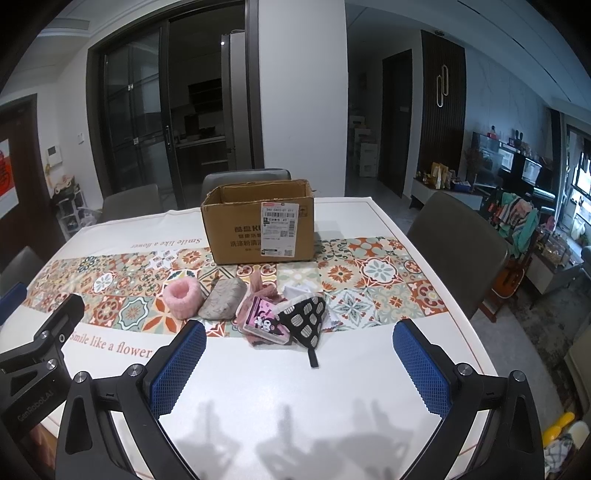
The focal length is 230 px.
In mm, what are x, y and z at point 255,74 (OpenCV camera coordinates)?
(-282, -1182, 1129)

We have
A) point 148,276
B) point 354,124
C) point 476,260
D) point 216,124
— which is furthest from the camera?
point 354,124

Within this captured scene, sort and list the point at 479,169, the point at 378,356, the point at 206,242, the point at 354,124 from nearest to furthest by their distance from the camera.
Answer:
the point at 378,356
the point at 206,242
the point at 479,169
the point at 354,124

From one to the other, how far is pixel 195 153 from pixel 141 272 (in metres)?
3.323

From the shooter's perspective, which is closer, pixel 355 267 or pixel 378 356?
pixel 378 356

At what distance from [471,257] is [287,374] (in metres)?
0.472

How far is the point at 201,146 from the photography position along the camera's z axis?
305.2 cm

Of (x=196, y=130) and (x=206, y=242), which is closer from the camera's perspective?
(x=206, y=242)

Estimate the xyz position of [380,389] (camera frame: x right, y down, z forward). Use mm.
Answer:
(117, 193, 269)

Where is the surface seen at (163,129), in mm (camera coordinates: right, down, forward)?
(-1042, -964, 1325)

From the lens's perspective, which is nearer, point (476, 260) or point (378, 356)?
point (378, 356)

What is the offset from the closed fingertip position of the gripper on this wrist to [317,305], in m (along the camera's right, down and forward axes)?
(0.028, 0.042, 0.218)

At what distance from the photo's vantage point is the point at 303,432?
0.226 metres

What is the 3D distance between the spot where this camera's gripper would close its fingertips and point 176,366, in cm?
7.5

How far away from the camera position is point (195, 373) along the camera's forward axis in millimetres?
290

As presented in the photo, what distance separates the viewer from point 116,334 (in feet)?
1.078

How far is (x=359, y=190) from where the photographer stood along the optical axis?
118.37 inches

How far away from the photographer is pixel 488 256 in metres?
0.377

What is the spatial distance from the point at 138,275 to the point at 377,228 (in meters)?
0.679

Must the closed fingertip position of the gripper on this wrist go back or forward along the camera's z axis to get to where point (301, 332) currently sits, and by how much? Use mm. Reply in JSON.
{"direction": "forward", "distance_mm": 186}

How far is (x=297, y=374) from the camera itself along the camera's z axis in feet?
0.977

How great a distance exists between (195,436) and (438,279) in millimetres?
537

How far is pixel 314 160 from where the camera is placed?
1.513m

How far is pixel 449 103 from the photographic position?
1.754 meters

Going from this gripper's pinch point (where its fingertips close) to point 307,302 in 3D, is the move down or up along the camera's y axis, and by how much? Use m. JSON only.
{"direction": "down", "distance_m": 0.033}

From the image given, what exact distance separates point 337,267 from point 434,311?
0.230m

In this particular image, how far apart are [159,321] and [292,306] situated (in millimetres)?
274
